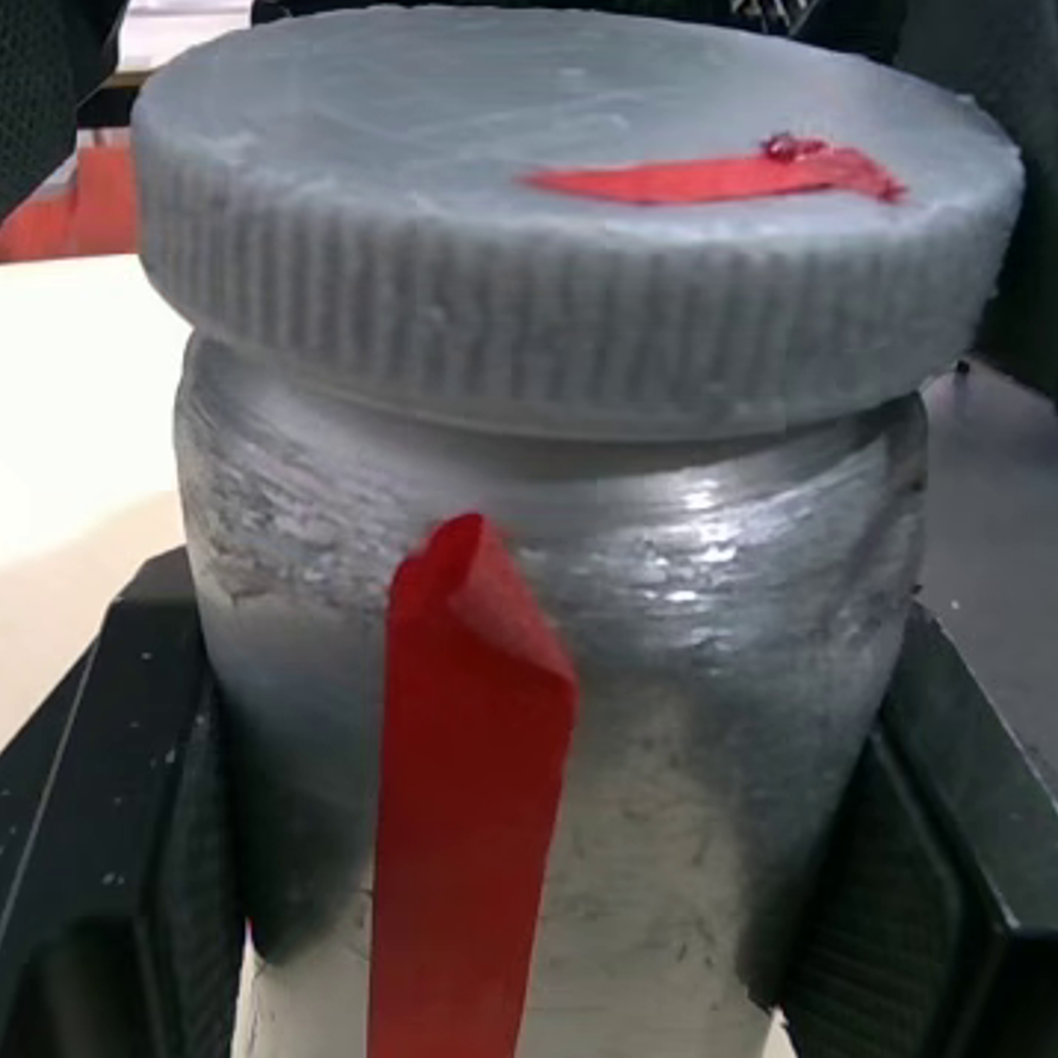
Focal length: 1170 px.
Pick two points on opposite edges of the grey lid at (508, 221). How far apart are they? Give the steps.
Real size ≈ 4.4 cm
Edge pixels: (142, 205), (1004, 243)
Size in the image = √((1004 − 142)² + (243 − 205)²) = 863 px
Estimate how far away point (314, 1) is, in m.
0.129
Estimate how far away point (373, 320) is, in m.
0.054
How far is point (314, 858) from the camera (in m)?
0.070
